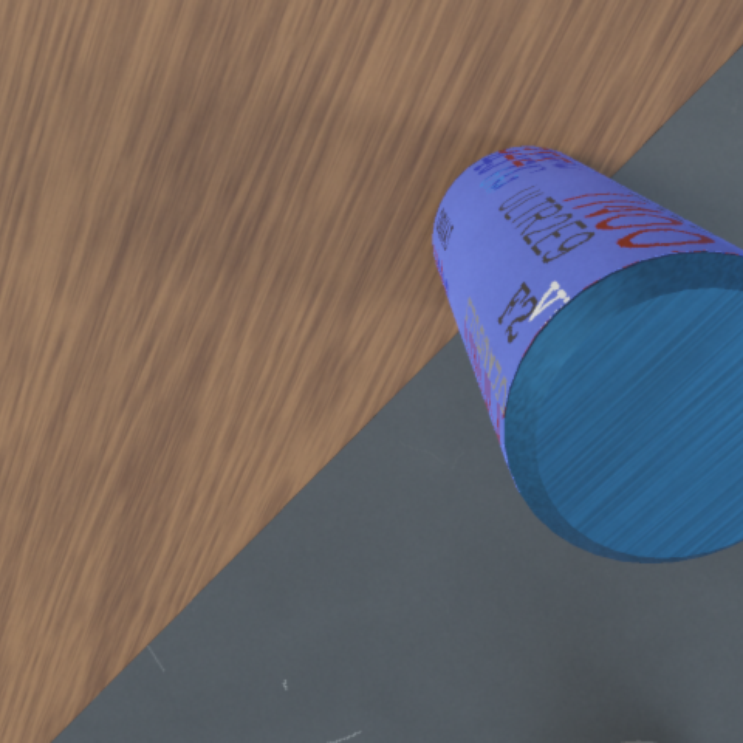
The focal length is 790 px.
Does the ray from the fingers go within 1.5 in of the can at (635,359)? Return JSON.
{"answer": false}
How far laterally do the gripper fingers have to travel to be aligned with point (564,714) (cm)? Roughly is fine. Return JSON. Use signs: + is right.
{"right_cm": 8}
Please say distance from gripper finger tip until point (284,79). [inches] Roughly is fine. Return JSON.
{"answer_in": 7}
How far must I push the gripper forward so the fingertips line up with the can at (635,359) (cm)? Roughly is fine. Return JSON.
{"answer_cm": 2}
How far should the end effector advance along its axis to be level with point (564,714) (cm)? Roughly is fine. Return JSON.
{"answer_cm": 16}
